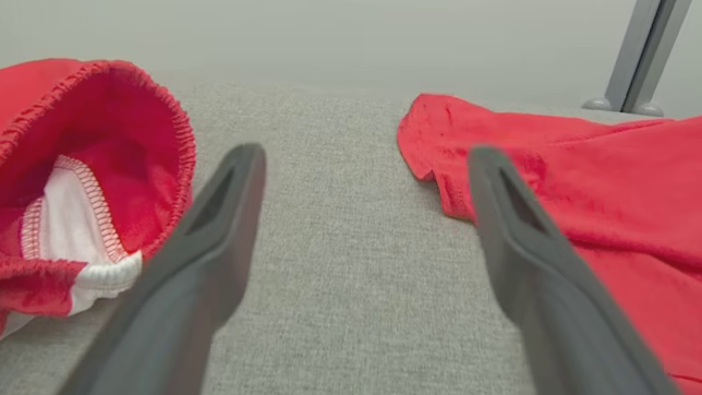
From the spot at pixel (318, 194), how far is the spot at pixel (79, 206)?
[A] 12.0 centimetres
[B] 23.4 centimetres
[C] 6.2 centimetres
A
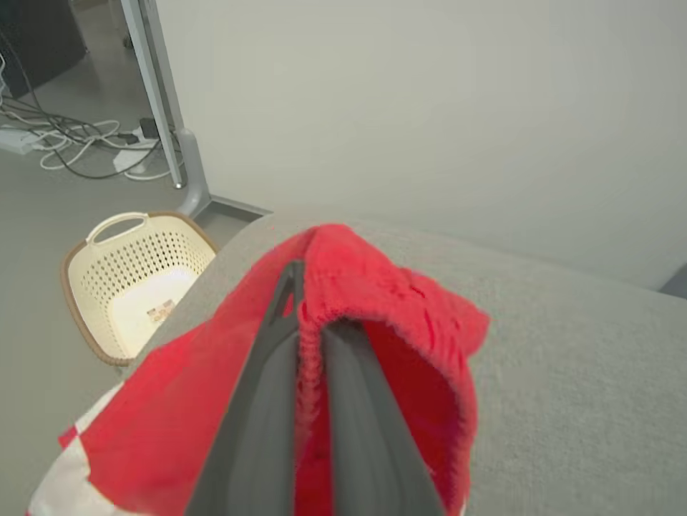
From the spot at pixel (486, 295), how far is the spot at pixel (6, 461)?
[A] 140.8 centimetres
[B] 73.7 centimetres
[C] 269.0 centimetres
B
